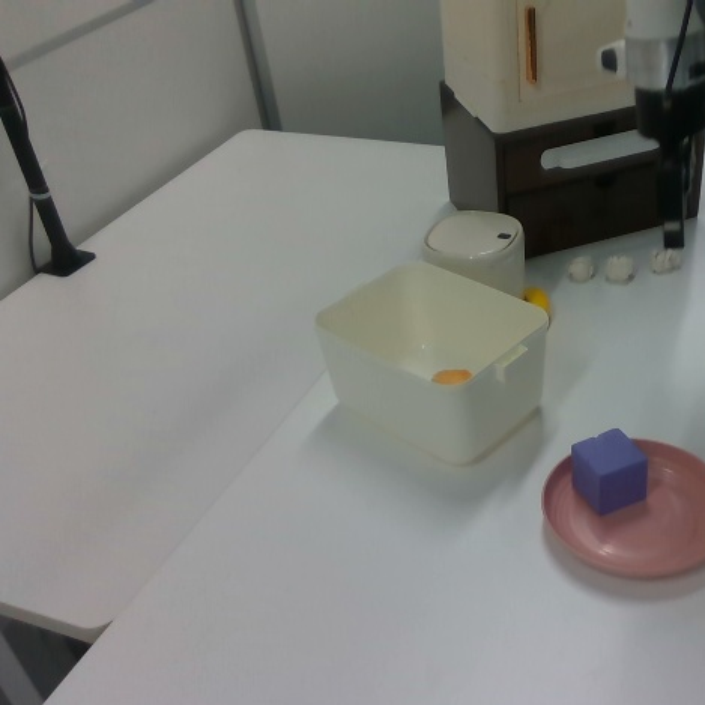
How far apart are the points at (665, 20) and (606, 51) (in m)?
0.102
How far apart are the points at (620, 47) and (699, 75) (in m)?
0.088
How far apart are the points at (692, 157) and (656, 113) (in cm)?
6.5
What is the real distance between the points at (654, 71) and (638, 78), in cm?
2.2
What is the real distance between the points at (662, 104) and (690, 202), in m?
0.165
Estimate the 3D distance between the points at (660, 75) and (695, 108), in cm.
5.3
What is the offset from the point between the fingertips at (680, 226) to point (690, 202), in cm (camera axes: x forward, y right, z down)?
2.7, 1.8, -3.1
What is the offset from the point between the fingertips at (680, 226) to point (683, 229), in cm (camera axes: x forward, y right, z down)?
-5.3, -0.8, 1.1
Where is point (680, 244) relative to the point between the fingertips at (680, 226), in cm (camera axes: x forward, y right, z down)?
-4.8, -1.0, 2.6
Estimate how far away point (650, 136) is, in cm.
94.0
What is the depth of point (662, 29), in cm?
86.5
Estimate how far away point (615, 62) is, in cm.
94.6
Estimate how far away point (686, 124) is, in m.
0.920
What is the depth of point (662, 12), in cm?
85.9
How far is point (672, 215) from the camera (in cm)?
93.7
